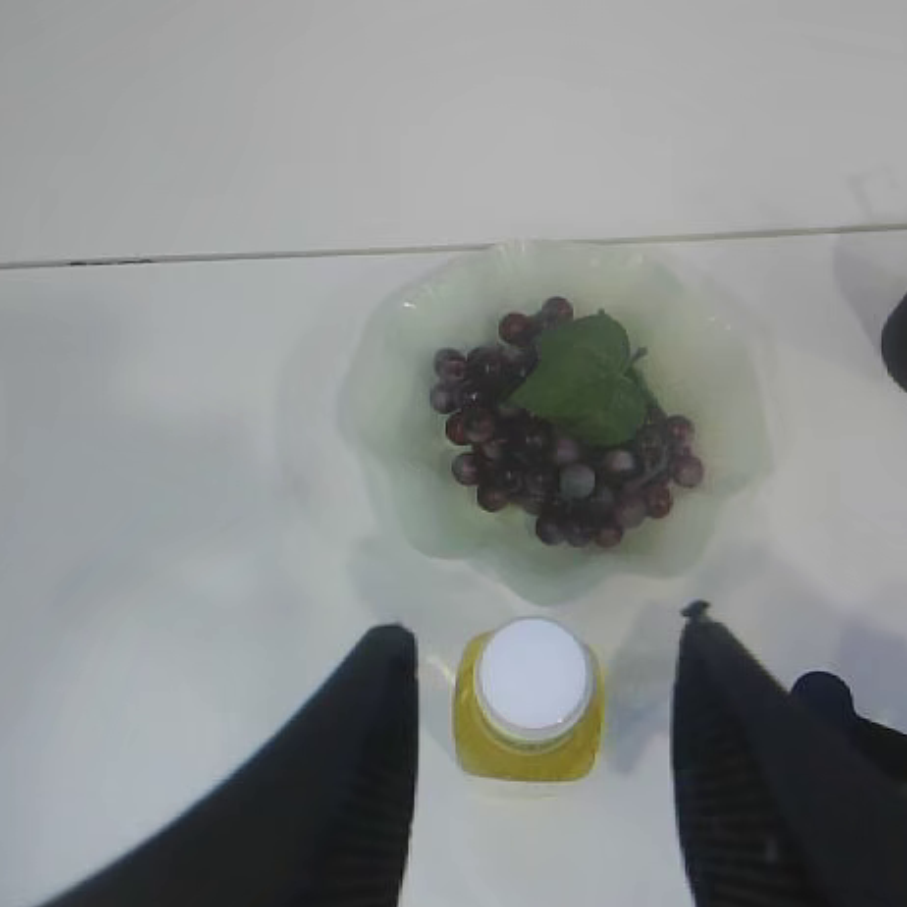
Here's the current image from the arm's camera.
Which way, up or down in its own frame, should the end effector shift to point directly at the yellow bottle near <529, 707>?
Down.
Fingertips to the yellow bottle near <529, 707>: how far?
Approximately 210 millimetres.
